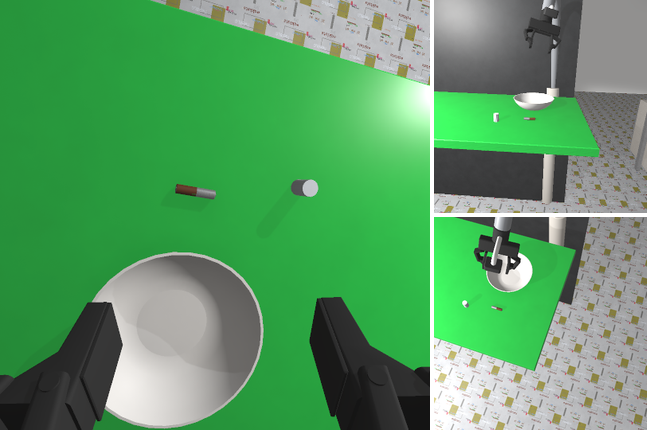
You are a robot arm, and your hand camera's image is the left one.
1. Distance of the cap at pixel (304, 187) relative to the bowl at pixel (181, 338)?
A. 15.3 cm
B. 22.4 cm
B.
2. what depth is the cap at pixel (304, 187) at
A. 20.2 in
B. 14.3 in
B.
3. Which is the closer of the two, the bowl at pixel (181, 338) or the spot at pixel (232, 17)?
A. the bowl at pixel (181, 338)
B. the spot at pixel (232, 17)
A.
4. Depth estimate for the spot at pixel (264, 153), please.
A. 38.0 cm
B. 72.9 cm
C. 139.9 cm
A.
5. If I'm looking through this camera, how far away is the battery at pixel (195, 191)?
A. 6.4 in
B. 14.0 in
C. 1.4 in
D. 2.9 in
B.
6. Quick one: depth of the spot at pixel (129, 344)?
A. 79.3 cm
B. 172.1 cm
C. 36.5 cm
C.
